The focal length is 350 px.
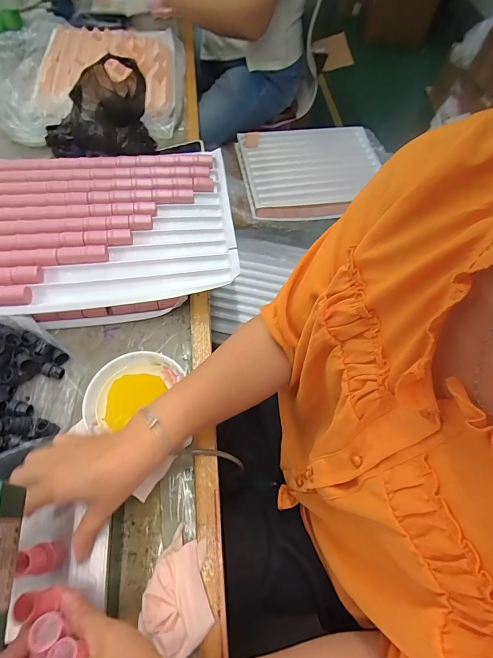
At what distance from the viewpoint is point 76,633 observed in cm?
26.8

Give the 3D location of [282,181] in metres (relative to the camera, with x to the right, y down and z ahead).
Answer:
(0.101, -0.411, 0.969)

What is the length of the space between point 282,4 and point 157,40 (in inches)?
13.85

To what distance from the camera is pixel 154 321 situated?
21.25 inches

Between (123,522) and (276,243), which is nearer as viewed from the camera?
(123,522)

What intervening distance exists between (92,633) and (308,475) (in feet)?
0.70

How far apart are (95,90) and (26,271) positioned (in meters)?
0.36

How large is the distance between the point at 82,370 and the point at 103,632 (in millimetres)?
313

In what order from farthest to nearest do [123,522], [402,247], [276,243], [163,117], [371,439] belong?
1. [276,243]
2. [163,117]
3. [123,522]
4. [371,439]
5. [402,247]

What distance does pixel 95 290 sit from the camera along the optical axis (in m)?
0.49

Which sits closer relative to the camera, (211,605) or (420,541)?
(420,541)

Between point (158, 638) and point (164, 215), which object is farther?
point (164, 215)

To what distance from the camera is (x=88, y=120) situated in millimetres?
623

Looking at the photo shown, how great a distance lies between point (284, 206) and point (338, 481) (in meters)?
0.78

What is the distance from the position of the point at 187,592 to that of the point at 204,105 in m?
1.17

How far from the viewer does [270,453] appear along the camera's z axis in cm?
54.9

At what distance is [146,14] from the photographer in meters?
0.94

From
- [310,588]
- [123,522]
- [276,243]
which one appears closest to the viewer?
[123,522]

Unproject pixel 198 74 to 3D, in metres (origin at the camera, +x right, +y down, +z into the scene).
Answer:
(-0.148, -0.788, 1.078)

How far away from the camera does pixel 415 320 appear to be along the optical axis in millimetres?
232

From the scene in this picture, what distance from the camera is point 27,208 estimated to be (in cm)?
54.4

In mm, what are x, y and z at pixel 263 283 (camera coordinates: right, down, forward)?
(49, -126, 968)

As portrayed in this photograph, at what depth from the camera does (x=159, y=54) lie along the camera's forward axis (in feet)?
2.82
